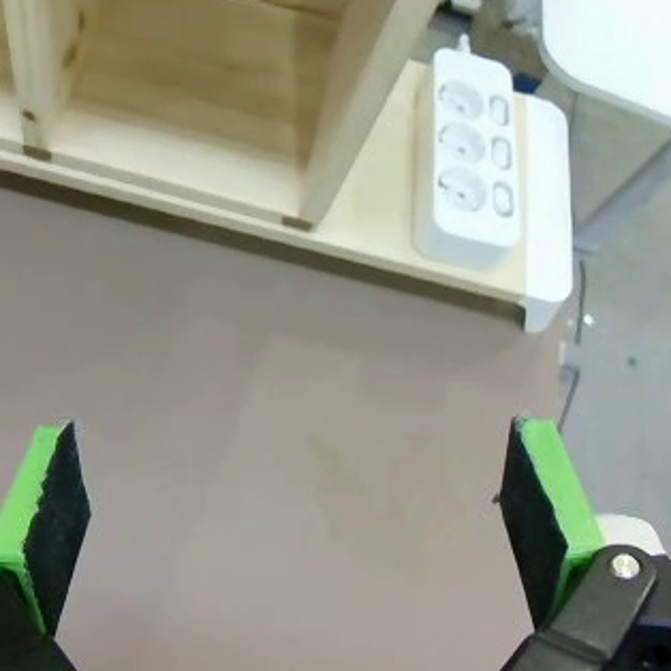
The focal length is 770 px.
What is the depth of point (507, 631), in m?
0.490
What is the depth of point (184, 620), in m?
0.458
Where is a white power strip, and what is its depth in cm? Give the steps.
Location: (466, 116)
Opposite edges: (417, 159), (516, 159)
Size in the image = 516 − 417 = 99 px
Physical size ≈ 7.6 cm
Depth = focal length × physical size ÷ size in the image = 770 × 7.6 ÷ 99 = 59.1 cm
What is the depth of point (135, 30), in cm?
57.9
